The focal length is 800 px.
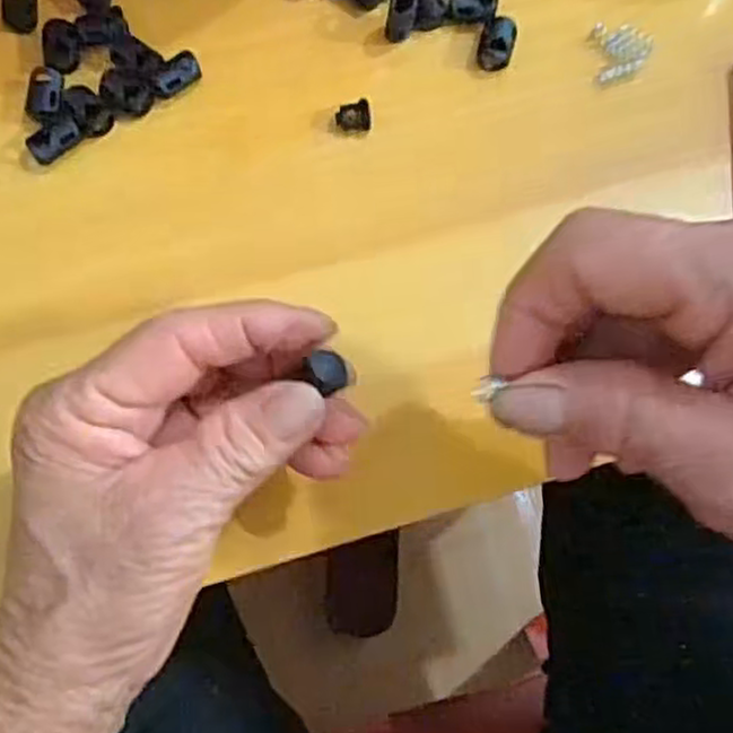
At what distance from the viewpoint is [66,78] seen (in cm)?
30.9

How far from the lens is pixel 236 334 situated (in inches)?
8.74

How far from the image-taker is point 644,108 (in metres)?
0.326

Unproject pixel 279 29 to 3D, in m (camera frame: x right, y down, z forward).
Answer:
(-0.036, -0.139, 0.327)

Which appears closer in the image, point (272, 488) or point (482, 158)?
point (272, 488)

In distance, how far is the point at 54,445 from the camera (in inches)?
8.41

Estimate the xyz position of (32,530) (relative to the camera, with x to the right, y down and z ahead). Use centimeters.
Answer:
(-8.8, 4.3, 21.2)

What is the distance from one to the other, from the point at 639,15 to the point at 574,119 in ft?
0.192

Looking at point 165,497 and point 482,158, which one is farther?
point 482,158

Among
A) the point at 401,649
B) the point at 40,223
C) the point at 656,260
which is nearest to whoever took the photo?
the point at 656,260

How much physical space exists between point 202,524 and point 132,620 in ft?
0.098

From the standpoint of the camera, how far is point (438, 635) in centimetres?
73.9

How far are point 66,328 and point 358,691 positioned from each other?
52.9 cm

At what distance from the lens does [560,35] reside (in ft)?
1.095

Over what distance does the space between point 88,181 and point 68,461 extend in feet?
0.458

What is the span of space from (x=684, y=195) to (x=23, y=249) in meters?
0.255

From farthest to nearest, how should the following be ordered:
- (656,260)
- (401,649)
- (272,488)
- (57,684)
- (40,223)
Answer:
(401,649)
(40,223)
(272,488)
(57,684)
(656,260)

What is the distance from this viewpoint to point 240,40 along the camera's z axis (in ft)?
1.065

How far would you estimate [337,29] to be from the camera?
12.91 inches

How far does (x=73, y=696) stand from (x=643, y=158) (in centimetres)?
27.4

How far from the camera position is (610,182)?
315mm

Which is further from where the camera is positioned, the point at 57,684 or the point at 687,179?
the point at 687,179

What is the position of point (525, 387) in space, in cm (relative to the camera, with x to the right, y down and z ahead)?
(4.0, 0.5, 20.3)
